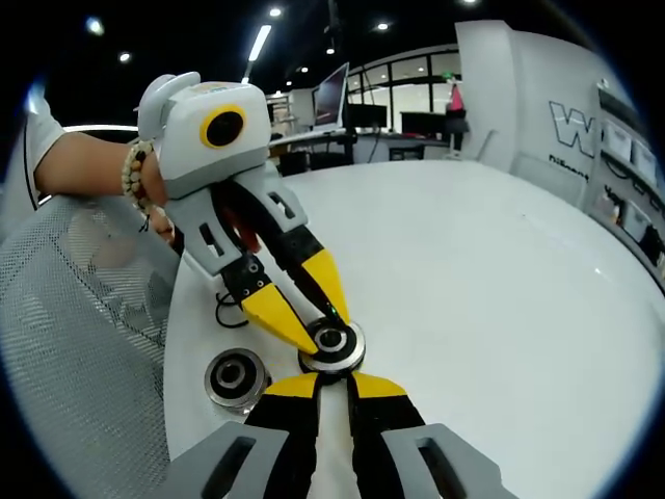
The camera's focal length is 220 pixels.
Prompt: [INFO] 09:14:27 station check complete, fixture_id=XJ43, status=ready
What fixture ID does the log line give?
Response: The log line gives the fixture ID as XJ43.

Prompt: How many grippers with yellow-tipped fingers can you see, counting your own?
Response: Two grippers

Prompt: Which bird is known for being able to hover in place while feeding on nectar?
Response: The hummingbird

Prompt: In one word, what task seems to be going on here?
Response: Grasping

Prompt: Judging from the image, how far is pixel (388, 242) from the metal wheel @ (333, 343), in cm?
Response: Around 15.7 cm

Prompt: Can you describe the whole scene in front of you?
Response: A white table fills most of a fisheye view, with round metal parts that have dark rings lying near its edge. A person wearing a beaded bracelet holds a white and grey gripper over one of the parts, and my own gripper reaches towards it from below. Behind the table is an office-like room with monitors and ceiling lights, and there is grey mesh on the left.

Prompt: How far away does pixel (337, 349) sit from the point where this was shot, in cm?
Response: Around 12.1 cm

